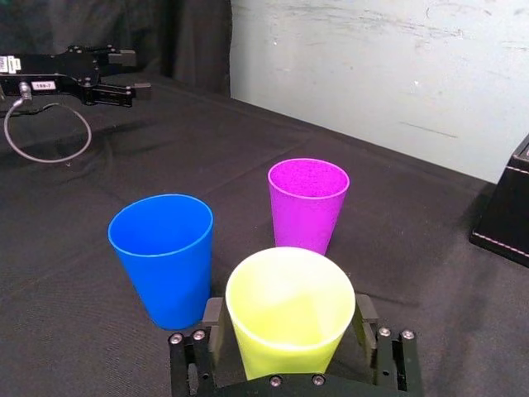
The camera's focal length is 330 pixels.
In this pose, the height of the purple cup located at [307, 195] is 8 centimeters.
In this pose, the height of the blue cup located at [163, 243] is 8 centimeters.
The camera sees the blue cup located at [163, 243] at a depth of 25 centimeters.
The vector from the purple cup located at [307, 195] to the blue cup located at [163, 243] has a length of 13 centimeters.
